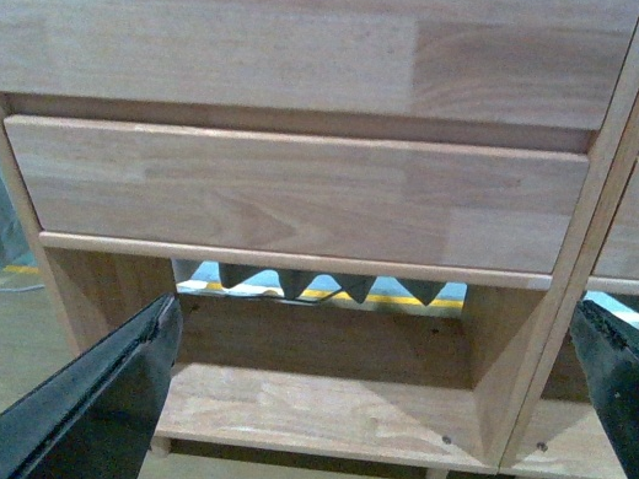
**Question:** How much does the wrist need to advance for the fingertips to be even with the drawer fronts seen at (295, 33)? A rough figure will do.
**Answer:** 34 cm

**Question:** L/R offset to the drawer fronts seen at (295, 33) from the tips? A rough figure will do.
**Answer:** left: 4 cm

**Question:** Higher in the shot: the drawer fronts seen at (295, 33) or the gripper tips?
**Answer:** the drawer fronts seen at (295, 33)

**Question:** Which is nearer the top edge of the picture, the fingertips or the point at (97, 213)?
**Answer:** the point at (97, 213)

